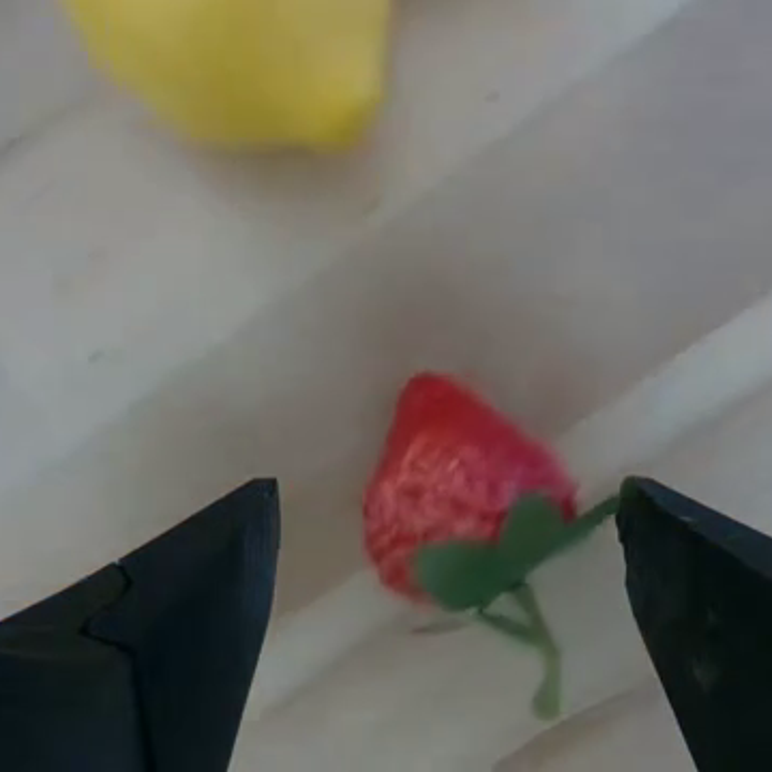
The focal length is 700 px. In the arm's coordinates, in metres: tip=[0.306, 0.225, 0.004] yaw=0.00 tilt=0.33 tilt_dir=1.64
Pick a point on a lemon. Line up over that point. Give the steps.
Lemon: pixel (239, 63)
Going straight down, the gripper lands at: (432, 514)
Gap right in the image ≈ -0.026 m
Gap up in the image ≈ 0.062 m
Image right, in the arm's axes = (cos(yaw), sin(yaw)) = (cos(0.00), sin(0.00)) = (1.000, 0.000)
Image up, in the arm's axes = (-sin(yaw), cos(yaw)) = (0.000, 1.000)
Move = gap right · image right + gap up · image up = -0.026 · (1.000, 0.000) + 0.062 · (0.000, 1.000) = (-0.026, 0.062) m
New position = tip + move = (0.306, 0.225) + (-0.026, 0.062) = (0.280, 0.287) m
Length of the move = √((-0.026)² + 0.062²) = 0.067 m
Lined up before the move (within 0.02 m)? 0.067 ≥ 0.02, so no
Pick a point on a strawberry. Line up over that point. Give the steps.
Strawberry: pixel (453, 498)
Going straight down, the gripper lands at: (432, 514)
Gap right in the image ≈ 0.002 m
Gap up in the image ≈ 0.005 m
Image right, in the arm's axes = (cos(yaw), sin(yaw)) = (cos(0.00), sin(0.00)) = (1.000, 0.000)
Image up, in the arm's axes = (-sin(yaw), cos(yaw)) = (0.000, 1.000)
Move = gap right · image right + gap up · image up = 0.002 · (1.000, 0.000) + 0.005 · (0.000, 1.000) = (0.002, 0.005) m
New position = tip + move = (0.306, 0.225) + (0.002, 0.005) = (0.308, 0.230) m
Length of the move = √(0.002² + 0.005²) = 0.005 m
Lined up before the move (within 0.02 m)? 0.005 < 0.02, so yes
